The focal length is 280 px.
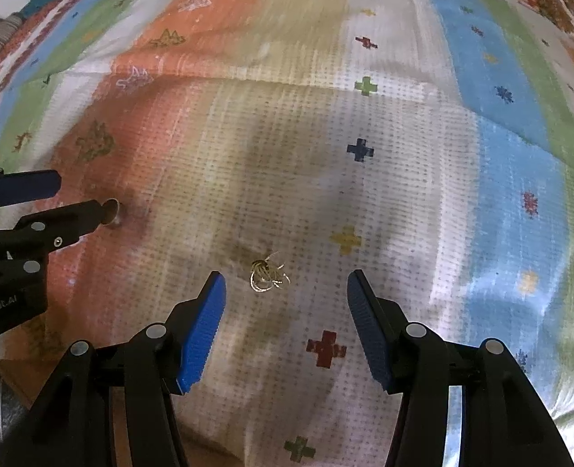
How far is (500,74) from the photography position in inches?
7.06

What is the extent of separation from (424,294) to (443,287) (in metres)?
0.014

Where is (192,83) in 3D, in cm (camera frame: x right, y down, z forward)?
(-7.1, -11.0, 17.5)

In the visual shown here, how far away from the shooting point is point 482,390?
5.3cm

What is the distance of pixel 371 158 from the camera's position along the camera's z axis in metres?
0.155

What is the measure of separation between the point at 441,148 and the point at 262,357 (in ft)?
0.540

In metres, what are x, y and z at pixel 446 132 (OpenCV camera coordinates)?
(0.108, -0.067, 0.156)

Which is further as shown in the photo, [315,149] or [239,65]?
[239,65]

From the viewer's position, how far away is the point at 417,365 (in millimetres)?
65

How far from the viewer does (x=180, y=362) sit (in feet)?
0.229

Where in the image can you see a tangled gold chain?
(267,275)

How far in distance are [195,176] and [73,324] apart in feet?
0.430

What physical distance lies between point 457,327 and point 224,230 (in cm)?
14.5

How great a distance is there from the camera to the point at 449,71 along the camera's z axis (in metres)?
0.176

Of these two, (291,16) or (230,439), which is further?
(291,16)

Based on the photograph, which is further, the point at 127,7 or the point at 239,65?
the point at 127,7

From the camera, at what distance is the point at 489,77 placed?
6.97 inches

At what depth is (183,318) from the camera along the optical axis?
0.283 ft
